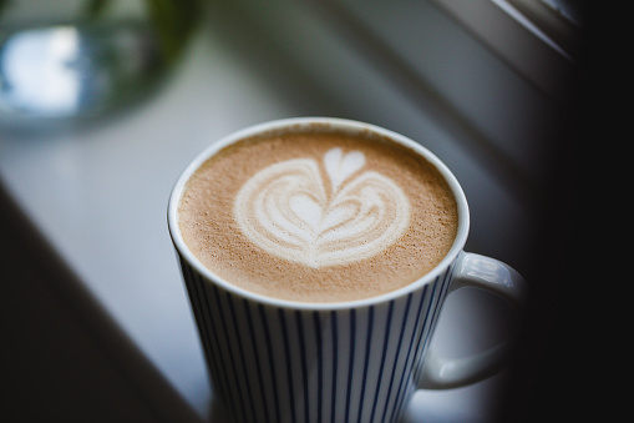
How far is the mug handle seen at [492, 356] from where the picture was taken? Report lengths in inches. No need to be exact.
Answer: about 11 in
